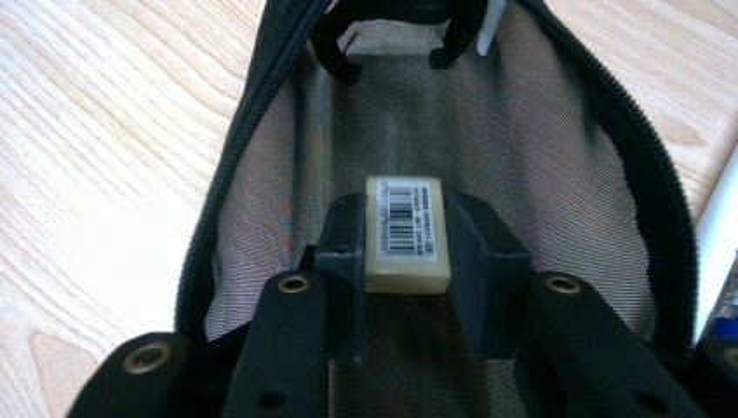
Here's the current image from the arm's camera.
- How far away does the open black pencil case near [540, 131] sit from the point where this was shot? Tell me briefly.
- The camera is 15.3 cm from the open black pencil case near [540, 131].
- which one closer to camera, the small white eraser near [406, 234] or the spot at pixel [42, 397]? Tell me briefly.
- Should be the small white eraser near [406, 234].
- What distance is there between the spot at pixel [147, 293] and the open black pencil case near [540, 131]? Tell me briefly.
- Approximately 16.7 cm.
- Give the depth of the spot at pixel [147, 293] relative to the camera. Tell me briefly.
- Around 14.4 cm.
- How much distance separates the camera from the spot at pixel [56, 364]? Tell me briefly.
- 13.9 cm.
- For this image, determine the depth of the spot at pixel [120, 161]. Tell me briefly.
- It's roughly 15.9 cm from the lens.
